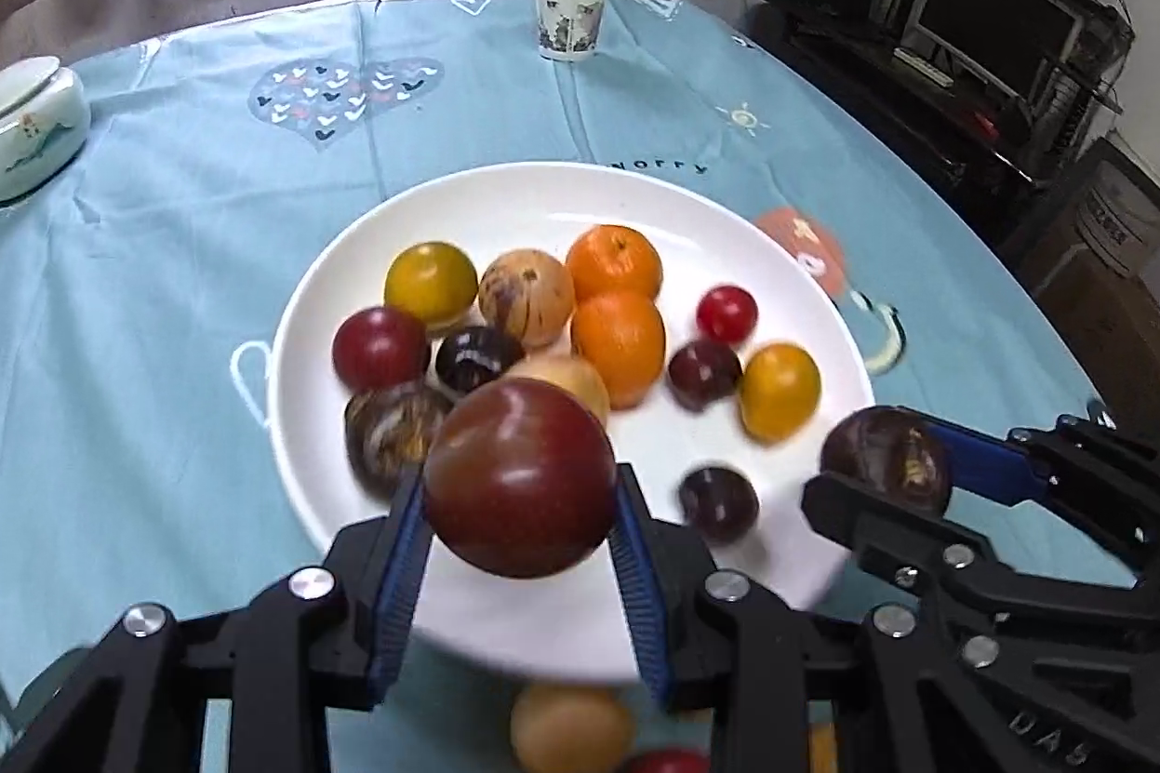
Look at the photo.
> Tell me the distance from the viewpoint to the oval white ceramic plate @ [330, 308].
23.9 centimetres.
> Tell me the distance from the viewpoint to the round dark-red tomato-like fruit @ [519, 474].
9.7 centimetres.
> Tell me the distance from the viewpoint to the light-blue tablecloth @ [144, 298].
26.7 centimetres.
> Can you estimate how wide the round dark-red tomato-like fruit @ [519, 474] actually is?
3.6 centimetres.
